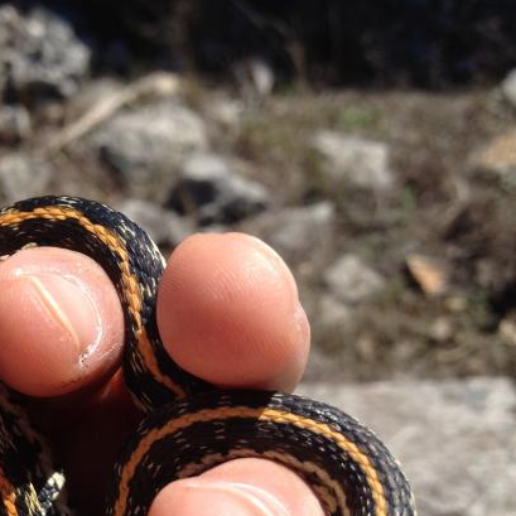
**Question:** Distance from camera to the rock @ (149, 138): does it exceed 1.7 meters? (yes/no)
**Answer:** no

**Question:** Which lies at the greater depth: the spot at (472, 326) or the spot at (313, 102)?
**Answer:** spot at (313, 102)

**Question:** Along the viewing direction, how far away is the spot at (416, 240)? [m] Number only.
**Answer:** 0.94

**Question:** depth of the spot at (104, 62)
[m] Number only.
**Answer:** 1.07

